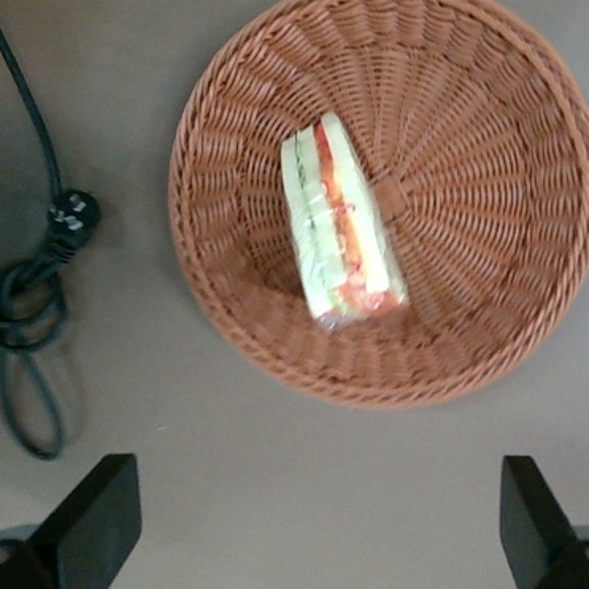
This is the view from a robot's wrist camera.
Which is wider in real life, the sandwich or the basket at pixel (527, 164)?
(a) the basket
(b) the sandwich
a
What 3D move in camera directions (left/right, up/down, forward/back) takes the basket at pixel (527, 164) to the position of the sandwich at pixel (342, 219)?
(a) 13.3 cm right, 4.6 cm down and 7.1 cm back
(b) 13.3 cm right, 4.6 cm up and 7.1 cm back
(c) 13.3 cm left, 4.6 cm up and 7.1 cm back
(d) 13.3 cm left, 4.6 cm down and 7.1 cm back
d
